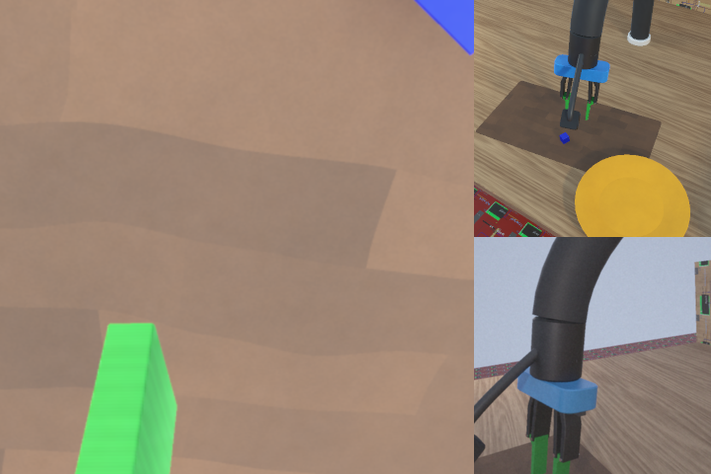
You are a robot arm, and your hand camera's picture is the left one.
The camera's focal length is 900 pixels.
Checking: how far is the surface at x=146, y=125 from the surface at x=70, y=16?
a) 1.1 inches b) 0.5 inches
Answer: a) 1.1 inches
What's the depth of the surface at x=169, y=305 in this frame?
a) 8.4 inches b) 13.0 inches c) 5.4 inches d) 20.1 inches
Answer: a) 8.4 inches
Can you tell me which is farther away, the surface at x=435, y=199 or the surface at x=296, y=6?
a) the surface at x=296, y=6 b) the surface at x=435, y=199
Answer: b) the surface at x=435, y=199
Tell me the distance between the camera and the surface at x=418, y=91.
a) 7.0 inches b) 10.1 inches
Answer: a) 7.0 inches
